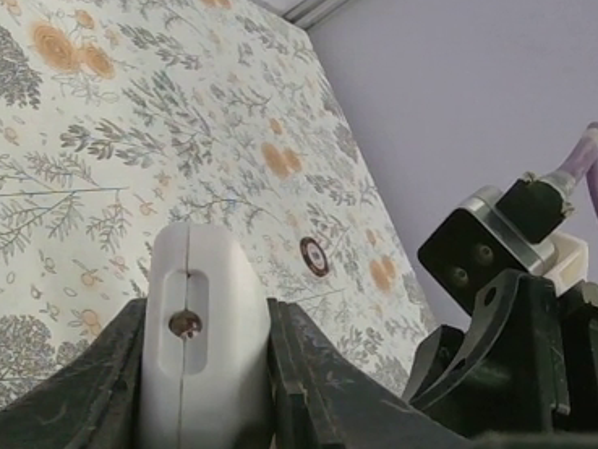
[request] Relative to the camera, is pixel 370,62 farther off than pixel 329,169? Yes or no?
[reply] yes
[request] For this image, determine the depth of pixel 39,419. No need to be exact.
[reply] ~3 in
[request] Is it pixel 428,375 or pixel 355,234 that's closer to the camera?
[reply] pixel 428,375
[request] distance from camera to pixel 462,33? No need to be exact.
[reply] ~35 in
[request] How far is it from pixel 367,363 over to pixel 370,62? No need to be exact.
[reply] ~18 in
[request] Judge whether pixel 367,363 lies more than 20 in away from the camera. Yes or no?
[reply] yes
